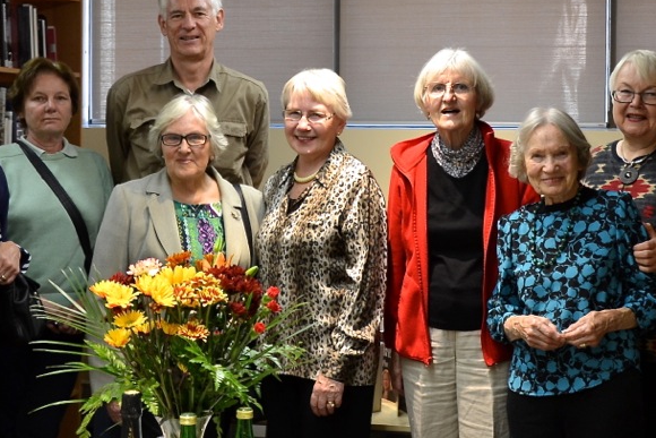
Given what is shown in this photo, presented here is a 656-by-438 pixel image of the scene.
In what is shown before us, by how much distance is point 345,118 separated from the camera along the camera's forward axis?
346 cm

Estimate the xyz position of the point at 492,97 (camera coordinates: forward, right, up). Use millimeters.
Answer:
(3400, 499, 366)

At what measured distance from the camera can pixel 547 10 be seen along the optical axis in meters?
5.97

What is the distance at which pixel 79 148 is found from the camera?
3.74 metres

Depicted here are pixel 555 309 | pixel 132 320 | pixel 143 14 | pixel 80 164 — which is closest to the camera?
pixel 132 320

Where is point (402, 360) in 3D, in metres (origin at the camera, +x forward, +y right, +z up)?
(3.37, 0.22, -0.42)

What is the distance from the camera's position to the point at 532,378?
2.93 meters

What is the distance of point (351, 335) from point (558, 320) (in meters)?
0.61

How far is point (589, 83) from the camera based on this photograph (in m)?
5.97

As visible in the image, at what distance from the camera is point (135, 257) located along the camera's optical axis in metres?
3.25

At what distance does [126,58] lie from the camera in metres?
6.56

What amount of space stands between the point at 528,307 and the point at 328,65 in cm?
353

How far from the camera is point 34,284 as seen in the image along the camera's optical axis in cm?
328

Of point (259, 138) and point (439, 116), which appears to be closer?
point (439, 116)

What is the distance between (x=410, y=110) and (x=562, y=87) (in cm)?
84

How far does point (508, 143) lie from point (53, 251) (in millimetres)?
1427

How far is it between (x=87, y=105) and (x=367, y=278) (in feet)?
12.3

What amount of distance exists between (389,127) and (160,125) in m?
3.02

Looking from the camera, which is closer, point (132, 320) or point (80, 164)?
point (132, 320)

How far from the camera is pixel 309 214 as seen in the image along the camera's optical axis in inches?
129

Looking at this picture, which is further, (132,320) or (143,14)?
(143,14)

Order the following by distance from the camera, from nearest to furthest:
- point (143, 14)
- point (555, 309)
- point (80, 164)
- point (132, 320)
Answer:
point (132, 320)
point (555, 309)
point (80, 164)
point (143, 14)

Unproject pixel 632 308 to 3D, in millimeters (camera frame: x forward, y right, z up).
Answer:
(2888, 781, -229)
